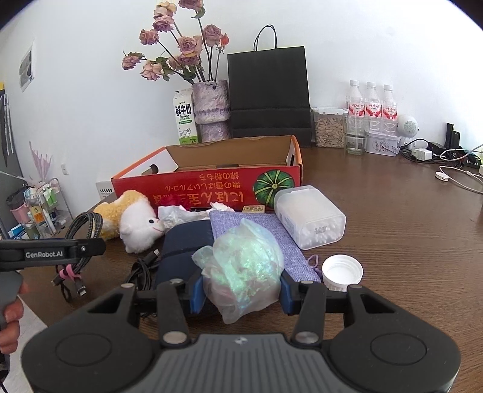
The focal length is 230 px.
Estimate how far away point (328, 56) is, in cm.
56.8
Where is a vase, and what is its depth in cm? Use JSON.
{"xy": [210, 96], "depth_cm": 65.4}
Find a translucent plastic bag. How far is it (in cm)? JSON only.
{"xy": [242, 267], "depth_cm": 11.6}
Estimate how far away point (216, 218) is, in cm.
27.6
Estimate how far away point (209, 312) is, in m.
0.178
